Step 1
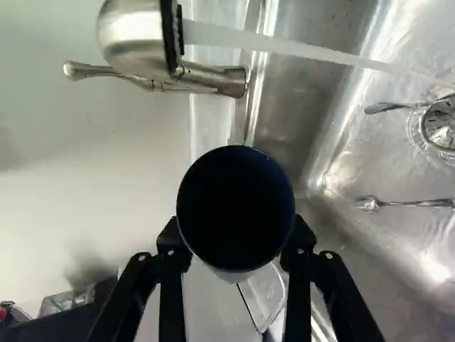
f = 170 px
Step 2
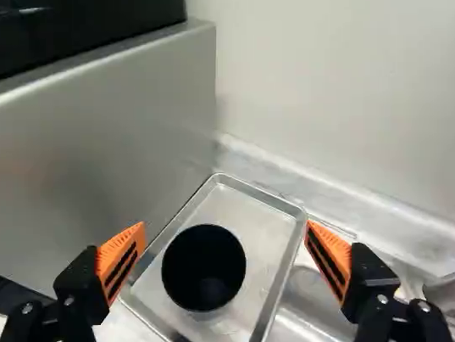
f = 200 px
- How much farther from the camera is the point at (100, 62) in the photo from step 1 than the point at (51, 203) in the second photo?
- 13.6 centimeters
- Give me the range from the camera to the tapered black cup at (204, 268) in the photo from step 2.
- 28.9 centimeters
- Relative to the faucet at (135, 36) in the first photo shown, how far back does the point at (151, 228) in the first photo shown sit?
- 48.3 centimeters
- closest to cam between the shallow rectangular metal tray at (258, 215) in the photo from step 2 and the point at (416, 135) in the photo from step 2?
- the point at (416, 135) in the photo from step 2
